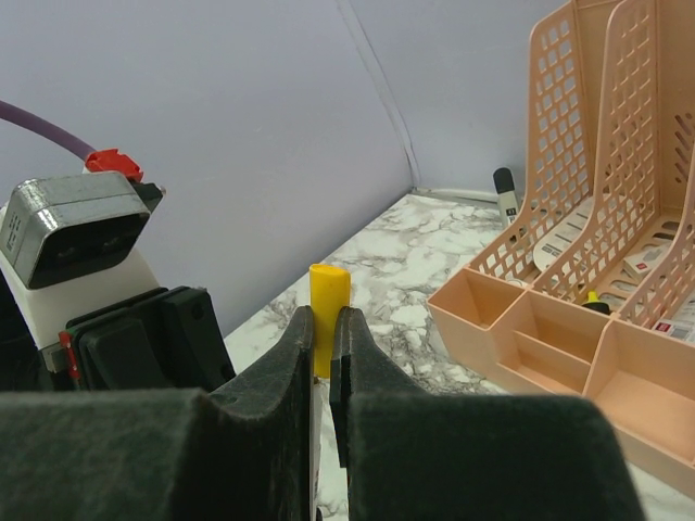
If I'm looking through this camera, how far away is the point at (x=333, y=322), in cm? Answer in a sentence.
The z-distance from the camera to the point at (x=333, y=322) is 14.1 cm.
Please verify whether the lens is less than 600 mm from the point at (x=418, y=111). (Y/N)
N
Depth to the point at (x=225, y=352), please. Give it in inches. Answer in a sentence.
From where the picture was taken, the point at (x=225, y=352) is about 8.2 in away.
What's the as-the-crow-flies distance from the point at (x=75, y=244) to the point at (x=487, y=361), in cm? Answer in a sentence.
The 3D distance between the point at (x=75, y=244) and the point at (x=487, y=361) comes to 37.5 cm.
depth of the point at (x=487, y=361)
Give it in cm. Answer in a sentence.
The distance between the lens and the point at (x=487, y=361) is 42.6 cm.
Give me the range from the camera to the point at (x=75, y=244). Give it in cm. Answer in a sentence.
Relative to the camera, the point at (x=75, y=244) sits at a depth of 15.8 cm.
